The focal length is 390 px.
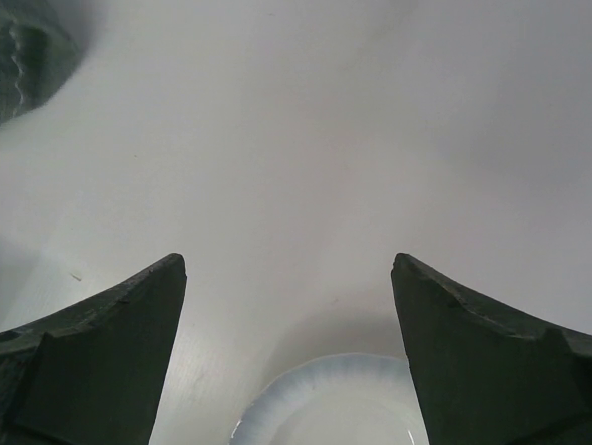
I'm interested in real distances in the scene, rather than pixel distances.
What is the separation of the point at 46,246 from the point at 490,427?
0.35 metres

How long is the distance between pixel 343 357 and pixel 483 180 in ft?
0.62

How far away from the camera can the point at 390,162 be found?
0.33 m

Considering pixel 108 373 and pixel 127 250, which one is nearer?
pixel 108 373

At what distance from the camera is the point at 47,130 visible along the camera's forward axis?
32.5cm

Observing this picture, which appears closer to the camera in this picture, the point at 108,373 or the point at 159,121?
the point at 108,373

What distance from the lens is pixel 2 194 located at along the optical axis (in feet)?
1.07

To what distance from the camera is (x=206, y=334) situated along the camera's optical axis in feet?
1.10

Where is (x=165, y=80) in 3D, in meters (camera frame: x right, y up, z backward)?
(-0.110, 0.120, -0.326)

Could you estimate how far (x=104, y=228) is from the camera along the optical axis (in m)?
0.33

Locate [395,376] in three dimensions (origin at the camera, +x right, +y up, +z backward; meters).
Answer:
(0.077, -0.119, -0.303)

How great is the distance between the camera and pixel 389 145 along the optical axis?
0.33 m

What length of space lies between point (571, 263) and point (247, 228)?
0.923ft

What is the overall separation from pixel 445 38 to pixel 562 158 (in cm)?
14.5

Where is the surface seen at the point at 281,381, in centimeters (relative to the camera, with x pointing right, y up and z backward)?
(-1.1, -12.0, -29.7)

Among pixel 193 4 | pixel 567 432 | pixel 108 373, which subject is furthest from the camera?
pixel 193 4

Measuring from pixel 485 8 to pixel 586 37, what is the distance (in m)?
0.09

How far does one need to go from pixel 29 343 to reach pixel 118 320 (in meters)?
0.02

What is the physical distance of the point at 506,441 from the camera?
0.249 feet

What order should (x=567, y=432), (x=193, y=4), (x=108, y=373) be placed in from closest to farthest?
(x=567, y=432), (x=108, y=373), (x=193, y=4)

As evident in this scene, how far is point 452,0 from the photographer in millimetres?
329

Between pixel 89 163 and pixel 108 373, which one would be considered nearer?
pixel 108 373

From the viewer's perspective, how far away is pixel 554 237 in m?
0.34
